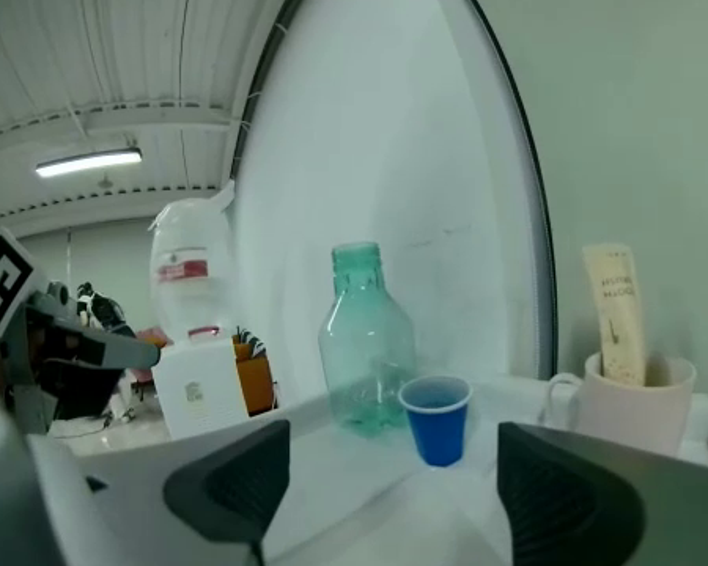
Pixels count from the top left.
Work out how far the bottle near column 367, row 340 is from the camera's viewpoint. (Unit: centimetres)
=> The distance from the camera to the bottle near column 367, row 340 is 27.6 cm.
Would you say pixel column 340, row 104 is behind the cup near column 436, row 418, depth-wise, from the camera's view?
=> Yes
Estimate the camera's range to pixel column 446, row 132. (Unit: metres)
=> Seen from the camera, pixel column 446, row 132 lies at a depth of 0.299 m.
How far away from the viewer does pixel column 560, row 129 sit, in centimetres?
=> Seen from the camera, pixel column 560, row 129 lies at a depth of 25.8 cm.
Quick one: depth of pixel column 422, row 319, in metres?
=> The depth of pixel column 422, row 319 is 0.365 m.
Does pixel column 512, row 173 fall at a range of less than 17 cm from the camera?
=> No
